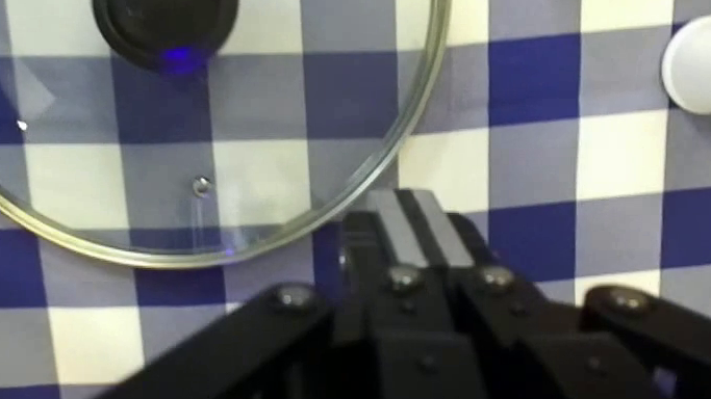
From where the camera sits, does the surface at [257, 302] lie nearer than the surface at [337, 203]?
A) No B) Yes
Answer:
B
From where the camera sits, does the surface at [403, 283] lie nearer than the surface at [148, 296]?
A) Yes B) No
Answer:
A
How far does the camera sit from the surface at [617, 266]?
A) 0.401 m B) 0.260 m
Answer:
A
